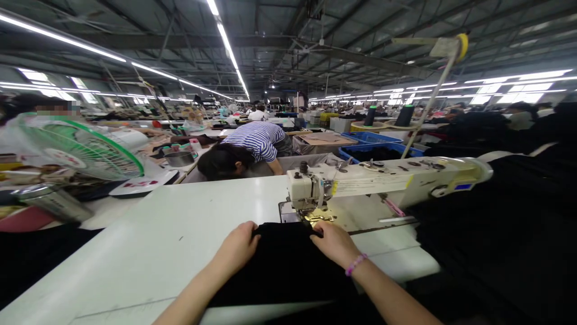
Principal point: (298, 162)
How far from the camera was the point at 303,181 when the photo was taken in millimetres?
305

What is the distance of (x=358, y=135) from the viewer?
211.9 centimetres

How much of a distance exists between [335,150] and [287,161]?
2.065 feet

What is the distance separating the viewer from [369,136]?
2143 millimetres

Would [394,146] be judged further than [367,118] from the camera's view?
Yes

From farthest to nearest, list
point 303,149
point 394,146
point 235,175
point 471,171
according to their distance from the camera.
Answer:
1. point 394,146
2. point 303,149
3. point 235,175
4. point 471,171

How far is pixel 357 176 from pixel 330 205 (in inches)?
9.04

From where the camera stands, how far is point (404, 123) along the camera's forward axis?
2.006 ft

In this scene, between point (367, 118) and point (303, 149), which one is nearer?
point (367, 118)

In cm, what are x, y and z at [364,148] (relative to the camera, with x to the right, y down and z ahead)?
(65.3, -18.1, 138.6)

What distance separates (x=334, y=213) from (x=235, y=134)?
74.2 centimetres

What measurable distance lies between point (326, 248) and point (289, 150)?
999mm

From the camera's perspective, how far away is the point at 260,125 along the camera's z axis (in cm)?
93.8

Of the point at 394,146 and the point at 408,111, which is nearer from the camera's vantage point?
the point at 408,111

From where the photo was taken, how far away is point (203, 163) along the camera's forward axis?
64.2cm

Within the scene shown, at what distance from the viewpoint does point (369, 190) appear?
0.35 m

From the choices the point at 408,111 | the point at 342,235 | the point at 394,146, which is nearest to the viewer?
the point at 342,235

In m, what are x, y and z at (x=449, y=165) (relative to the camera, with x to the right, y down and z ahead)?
(0.414, 0.015, 0.384)

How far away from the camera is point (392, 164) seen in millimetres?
383

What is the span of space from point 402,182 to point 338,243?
254 mm

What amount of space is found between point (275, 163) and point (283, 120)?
1246mm

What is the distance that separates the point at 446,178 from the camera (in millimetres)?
388

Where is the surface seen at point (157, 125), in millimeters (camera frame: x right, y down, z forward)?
(-1794, -615, 1781)
